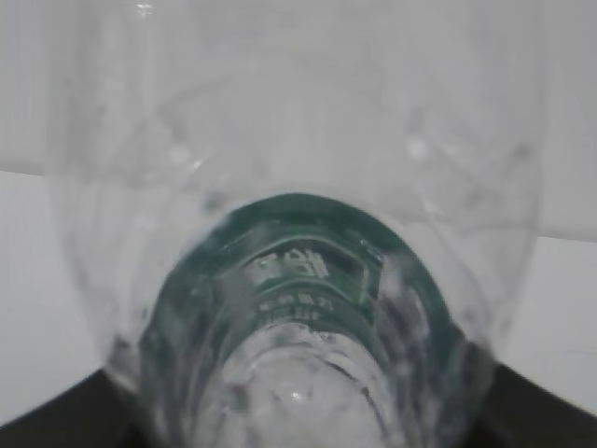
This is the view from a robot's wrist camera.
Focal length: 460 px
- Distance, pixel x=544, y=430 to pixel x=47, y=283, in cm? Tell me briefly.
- As the crow flies, pixel x=544, y=430 to pixel x=47, y=283 is 37.5 centimetres.
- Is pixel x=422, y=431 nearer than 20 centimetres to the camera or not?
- yes
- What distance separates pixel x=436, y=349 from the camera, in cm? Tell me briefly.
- Pixel x=436, y=349 is at a depth of 8.6 centimetres.
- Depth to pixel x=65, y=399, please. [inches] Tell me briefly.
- The camera sees pixel x=65, y=399 at a depth of 2.8 inches.
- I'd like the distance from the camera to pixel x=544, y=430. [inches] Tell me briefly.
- Looking through the camera, pixel x=544, y=430 is about 2.4 inches away.
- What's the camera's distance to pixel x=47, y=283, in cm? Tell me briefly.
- The distance between the lens and pixel x=47, y=283 is 35.7 centimetres.
